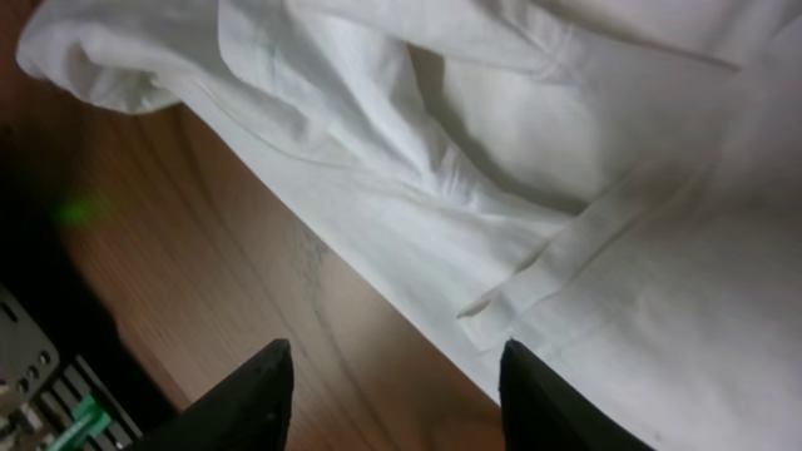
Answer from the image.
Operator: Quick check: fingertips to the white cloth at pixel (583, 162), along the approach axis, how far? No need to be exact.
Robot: 0.07 metres
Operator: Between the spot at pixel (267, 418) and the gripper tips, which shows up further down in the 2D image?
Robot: the spot at pixel (267, 418)
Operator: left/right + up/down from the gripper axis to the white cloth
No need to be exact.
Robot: right 0.07 metres / up 0.03 metres
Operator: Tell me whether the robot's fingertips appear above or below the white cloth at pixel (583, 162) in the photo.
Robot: below
